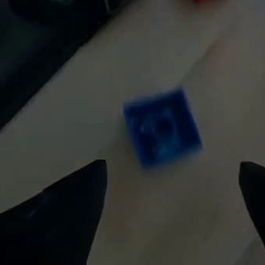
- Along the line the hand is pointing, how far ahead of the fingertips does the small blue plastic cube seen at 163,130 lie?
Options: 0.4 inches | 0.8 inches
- 0.8 inches
